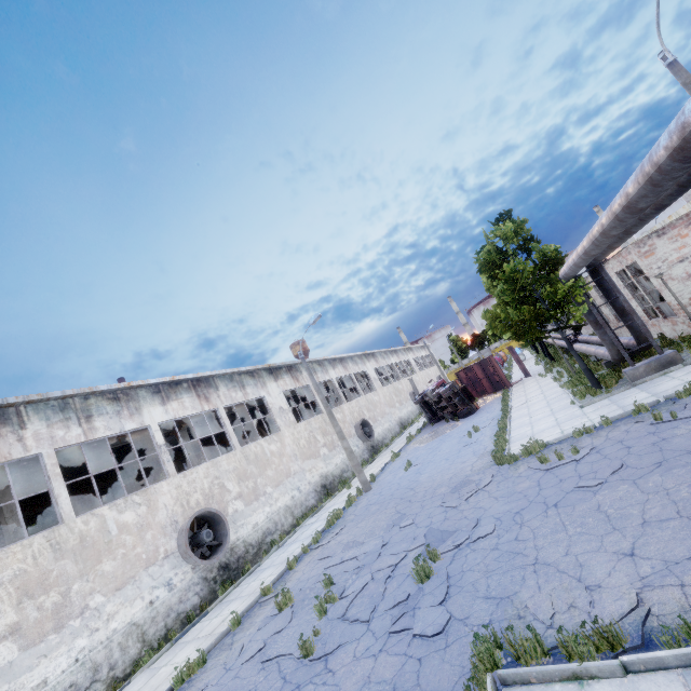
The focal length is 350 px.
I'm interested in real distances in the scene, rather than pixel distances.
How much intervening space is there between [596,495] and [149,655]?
14902 mm

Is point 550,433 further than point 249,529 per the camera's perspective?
No

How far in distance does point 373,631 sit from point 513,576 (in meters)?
3.05

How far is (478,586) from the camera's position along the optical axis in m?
6.71

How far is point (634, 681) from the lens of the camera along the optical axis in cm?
383

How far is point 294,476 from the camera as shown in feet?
71.2

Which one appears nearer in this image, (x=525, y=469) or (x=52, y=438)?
(x=525, y=469)

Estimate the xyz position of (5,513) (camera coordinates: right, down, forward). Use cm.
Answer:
(-1271, 628, 1293)

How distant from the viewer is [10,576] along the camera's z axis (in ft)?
33.7

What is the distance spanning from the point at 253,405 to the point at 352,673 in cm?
2133

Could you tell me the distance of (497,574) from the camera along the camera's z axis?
678 centimetres

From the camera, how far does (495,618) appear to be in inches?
226

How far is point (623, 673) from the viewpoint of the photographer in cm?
392

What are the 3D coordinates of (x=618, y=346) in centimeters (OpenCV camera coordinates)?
(1100, 2, 1394)

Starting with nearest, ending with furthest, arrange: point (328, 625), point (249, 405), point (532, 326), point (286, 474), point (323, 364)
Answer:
1. point (328, 625)
2. point (532, 326)
3. point (286, 474)
4. point (249, 405)
5. point (323, 364)

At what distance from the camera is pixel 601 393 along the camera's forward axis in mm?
14617

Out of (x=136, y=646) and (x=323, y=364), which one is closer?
(x=136, y=646)

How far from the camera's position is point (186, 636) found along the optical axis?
12141 mm

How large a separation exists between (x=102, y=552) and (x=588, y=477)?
51.3 ft

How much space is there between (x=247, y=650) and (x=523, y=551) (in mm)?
7415

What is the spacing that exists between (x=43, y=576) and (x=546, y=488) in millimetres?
15248

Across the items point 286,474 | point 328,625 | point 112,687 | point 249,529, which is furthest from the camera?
point 286,474

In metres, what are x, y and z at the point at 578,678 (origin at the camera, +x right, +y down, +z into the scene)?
(2.79, 3.99, 4.14)
